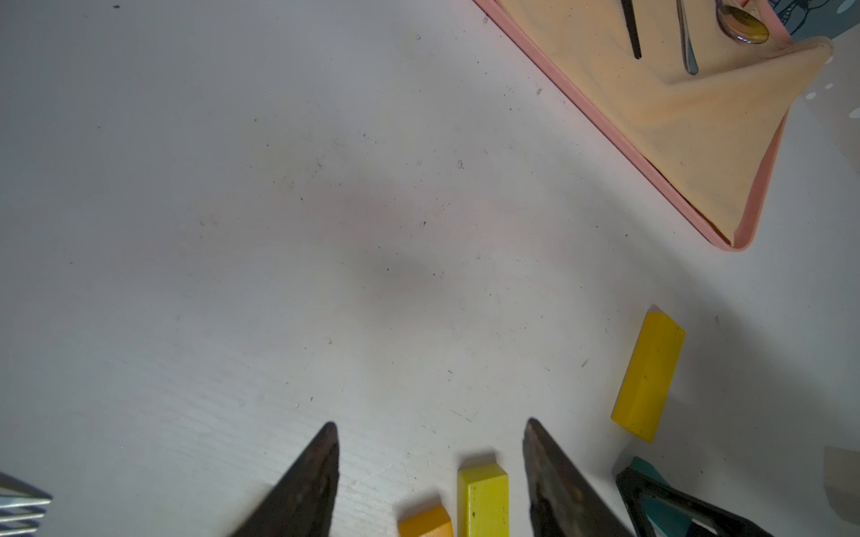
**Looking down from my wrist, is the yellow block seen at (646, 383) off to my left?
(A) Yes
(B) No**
B

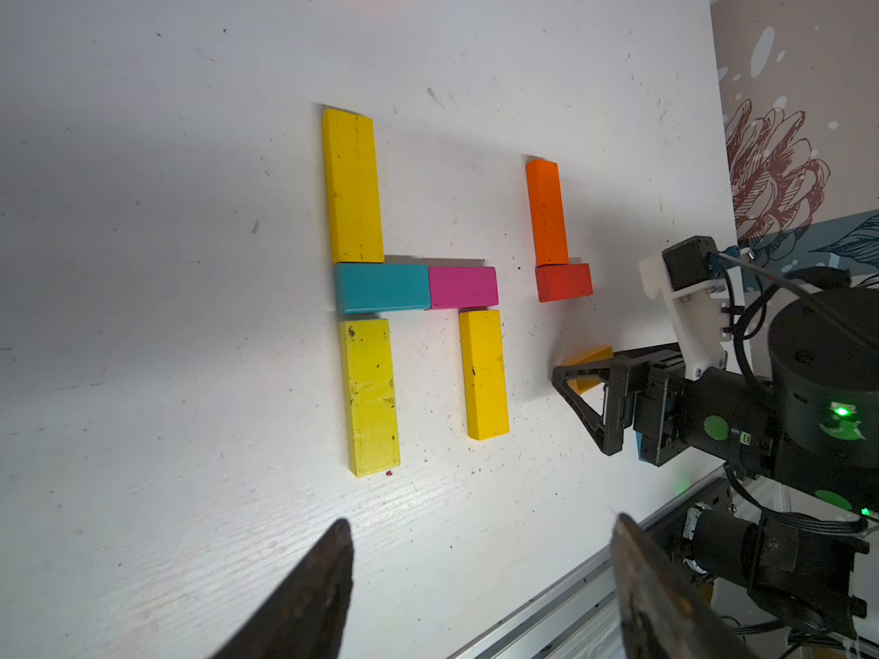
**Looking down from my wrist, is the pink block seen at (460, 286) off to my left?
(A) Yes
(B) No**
A

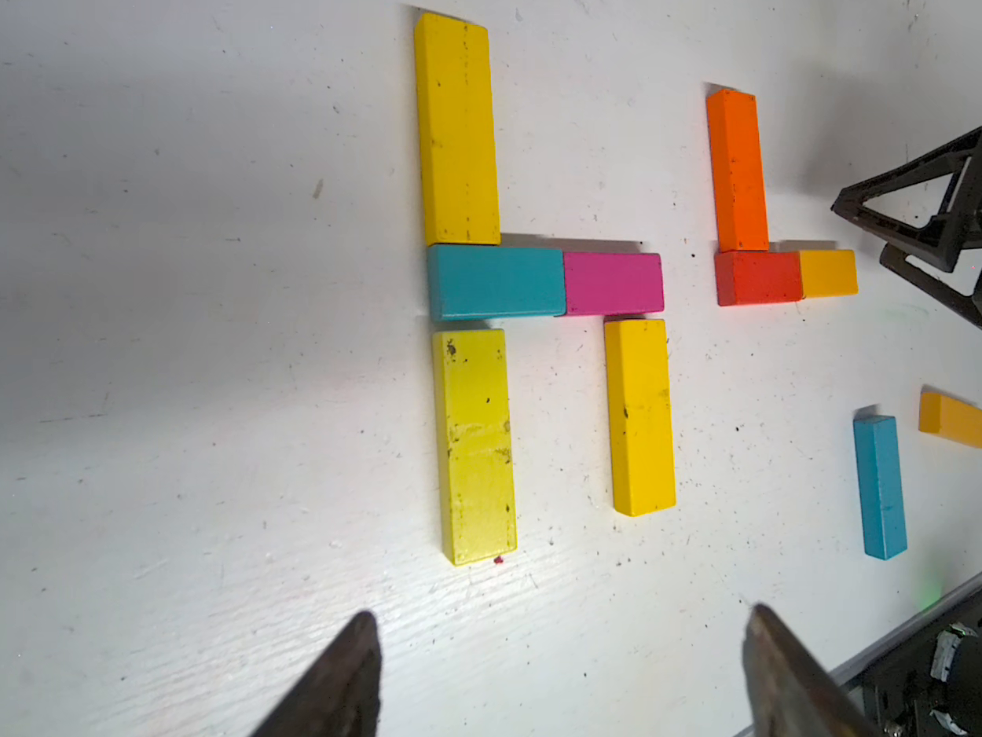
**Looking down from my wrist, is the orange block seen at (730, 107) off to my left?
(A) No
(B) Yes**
A

